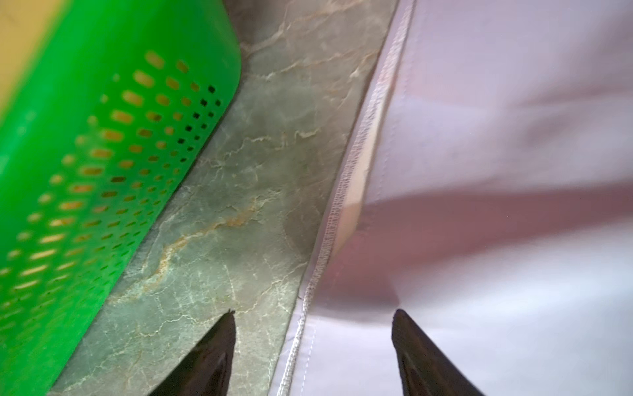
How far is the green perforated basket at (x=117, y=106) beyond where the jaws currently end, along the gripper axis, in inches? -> 0.6 inches
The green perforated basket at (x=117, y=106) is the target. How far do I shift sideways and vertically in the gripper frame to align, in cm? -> 6.5 centimetres to the left / 8.0 centimetres up
